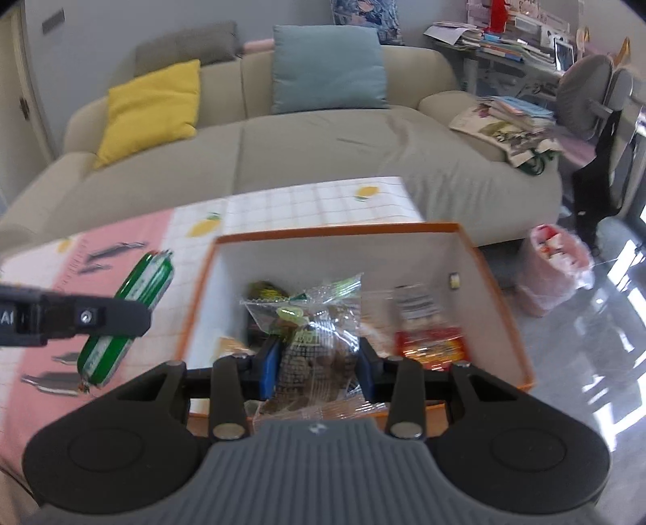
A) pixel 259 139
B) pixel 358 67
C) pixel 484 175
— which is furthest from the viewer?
pixel 358 67

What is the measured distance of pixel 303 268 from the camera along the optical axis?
1.230ft

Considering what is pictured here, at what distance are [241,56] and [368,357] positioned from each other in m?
1.422

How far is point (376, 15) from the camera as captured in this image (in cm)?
96.4

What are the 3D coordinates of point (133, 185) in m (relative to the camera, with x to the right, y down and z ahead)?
(-0.536, -0.252, 0.730)

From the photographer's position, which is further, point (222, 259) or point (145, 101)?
point (145, 101)

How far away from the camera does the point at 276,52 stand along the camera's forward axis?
94.5 centimetres

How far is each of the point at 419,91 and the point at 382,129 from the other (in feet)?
1.767

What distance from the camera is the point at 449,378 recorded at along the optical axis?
0.084m

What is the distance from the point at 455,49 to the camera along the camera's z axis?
1069 millimetres

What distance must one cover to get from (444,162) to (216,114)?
0.911 metres

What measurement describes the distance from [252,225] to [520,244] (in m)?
0.876

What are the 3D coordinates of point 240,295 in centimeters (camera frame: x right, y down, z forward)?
(-10.9, 3.1, 41.1)

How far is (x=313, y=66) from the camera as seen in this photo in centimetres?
95.0

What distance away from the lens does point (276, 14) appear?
3.267 feet

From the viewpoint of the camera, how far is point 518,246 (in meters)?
0.878

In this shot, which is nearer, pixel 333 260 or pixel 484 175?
pixel 333 260
